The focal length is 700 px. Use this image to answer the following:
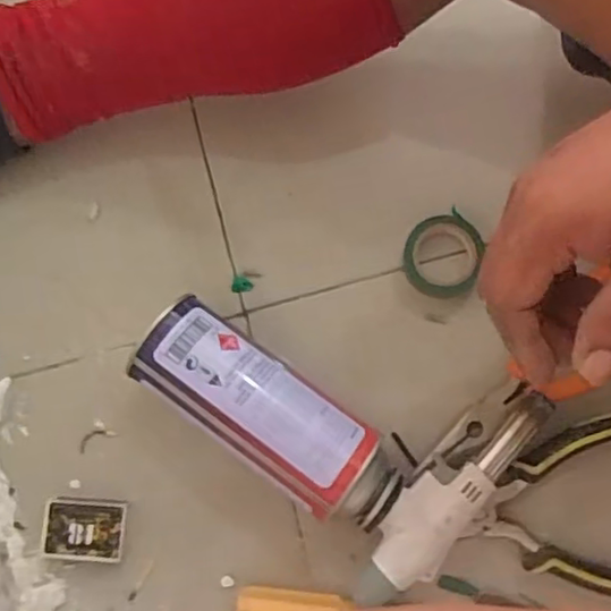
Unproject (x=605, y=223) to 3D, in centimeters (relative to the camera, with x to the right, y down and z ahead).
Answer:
(12.1, -3.3, 27.6)

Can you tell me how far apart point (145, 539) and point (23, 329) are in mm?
171

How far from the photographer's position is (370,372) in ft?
1.653

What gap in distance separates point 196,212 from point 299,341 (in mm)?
121

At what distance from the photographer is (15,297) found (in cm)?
52.1

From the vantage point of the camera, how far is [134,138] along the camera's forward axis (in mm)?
513

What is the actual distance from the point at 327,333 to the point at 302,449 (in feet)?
0.320

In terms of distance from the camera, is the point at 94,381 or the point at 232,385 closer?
the point at 232,385

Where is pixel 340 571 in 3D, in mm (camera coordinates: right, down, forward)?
(24, 176, 481)

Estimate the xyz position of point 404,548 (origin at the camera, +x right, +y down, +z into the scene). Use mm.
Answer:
(60, 145, 433)

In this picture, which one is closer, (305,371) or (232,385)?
(232,385)

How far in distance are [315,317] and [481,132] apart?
18.6 centimetres

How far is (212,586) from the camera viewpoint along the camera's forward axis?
0.490 metres

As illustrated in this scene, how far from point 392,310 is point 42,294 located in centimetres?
25.4

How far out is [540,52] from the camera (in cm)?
51.2

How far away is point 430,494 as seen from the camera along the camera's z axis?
44.3 centimetres

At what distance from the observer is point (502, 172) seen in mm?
513

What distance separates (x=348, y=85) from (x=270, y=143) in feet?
0.233

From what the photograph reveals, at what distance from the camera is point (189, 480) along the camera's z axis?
0.497m

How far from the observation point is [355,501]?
0.436m
